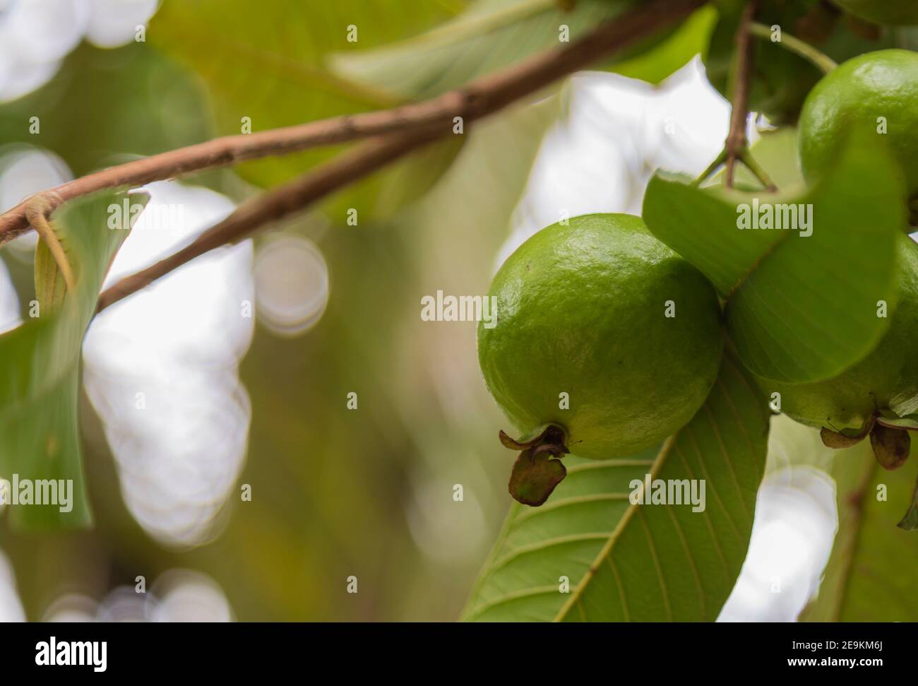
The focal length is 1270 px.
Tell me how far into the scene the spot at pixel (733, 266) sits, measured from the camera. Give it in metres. 0.255 m
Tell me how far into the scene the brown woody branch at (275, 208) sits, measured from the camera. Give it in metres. 0.331 m
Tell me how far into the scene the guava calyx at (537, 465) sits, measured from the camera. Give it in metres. 0.267 m
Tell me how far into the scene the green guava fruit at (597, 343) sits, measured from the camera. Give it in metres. 0.257 m
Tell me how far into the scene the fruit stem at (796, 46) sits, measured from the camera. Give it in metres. 0.310 m
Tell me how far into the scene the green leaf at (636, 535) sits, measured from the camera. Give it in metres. 0.329 m
